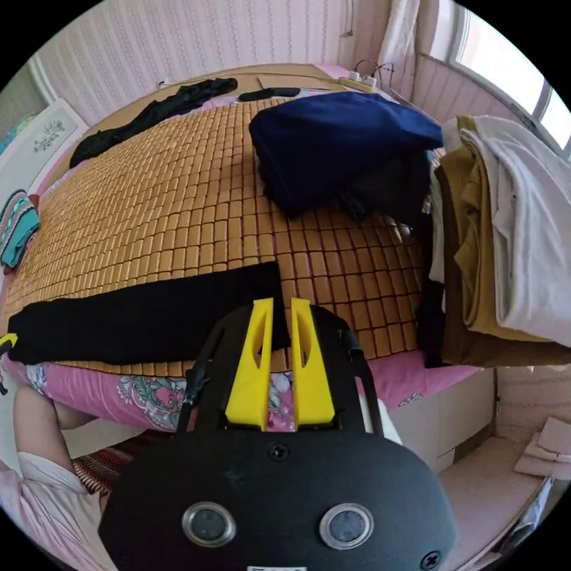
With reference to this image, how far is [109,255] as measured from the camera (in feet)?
0.876

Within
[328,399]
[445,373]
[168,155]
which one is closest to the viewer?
[328,399]

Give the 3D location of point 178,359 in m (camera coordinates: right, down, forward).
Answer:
(-0.135, 0.092, 0.208)

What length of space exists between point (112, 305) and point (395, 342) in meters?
0.419

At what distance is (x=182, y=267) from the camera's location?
0.827 ft

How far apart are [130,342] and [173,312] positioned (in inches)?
3.32

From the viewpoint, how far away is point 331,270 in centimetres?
24.9

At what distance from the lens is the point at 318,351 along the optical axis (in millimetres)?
79

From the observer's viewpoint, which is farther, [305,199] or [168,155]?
[168,155]

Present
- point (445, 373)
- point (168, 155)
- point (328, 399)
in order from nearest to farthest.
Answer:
point (328, 399), point (445, 373), point (168, 155)

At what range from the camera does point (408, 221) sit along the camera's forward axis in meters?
0.239

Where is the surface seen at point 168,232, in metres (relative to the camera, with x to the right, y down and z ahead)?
(-0.189, -0.090, 0.272)

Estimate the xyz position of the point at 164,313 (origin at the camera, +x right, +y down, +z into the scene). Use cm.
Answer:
(-16.4, 3.6, 22.7)

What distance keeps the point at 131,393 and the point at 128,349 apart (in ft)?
0.212

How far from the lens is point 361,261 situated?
0.253 m

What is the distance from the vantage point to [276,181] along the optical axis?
0.255 meters

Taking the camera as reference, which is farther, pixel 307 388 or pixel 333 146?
pixel 333 146

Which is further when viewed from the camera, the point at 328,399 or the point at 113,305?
the point at 113,305

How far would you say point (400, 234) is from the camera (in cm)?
26.9

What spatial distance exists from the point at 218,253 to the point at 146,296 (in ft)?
0.412

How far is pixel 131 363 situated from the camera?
20.3cm

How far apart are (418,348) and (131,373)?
398mm

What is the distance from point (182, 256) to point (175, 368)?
0.158 m
